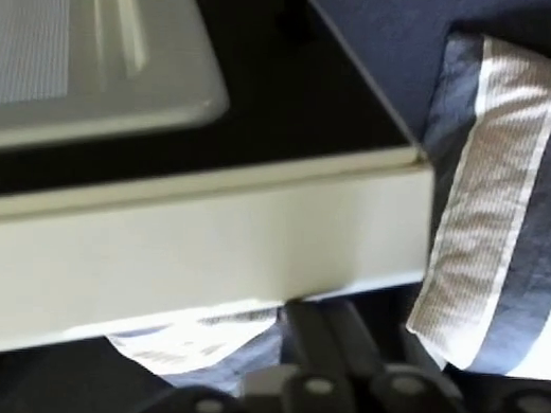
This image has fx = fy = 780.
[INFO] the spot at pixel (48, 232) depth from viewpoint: 146 millimeters
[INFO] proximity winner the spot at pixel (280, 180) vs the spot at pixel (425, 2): the spot at pixel (280, 180)
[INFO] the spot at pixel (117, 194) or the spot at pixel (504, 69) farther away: the spot at pixel (504, 69)
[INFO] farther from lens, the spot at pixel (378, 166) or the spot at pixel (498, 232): the spot at pixel (498, 232)
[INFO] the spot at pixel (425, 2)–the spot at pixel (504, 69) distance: 129 millimeters
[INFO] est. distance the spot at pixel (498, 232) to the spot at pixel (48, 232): 922 millimeters
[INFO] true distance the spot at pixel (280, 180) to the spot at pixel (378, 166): 20 millimeters
